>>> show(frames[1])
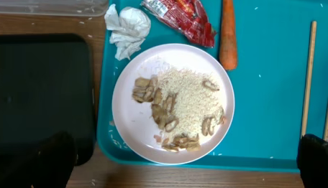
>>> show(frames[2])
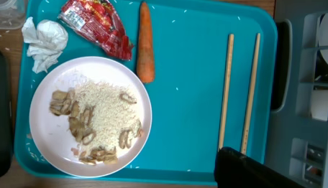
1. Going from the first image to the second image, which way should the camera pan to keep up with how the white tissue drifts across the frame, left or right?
left
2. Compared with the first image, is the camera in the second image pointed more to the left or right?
right
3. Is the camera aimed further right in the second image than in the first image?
yes
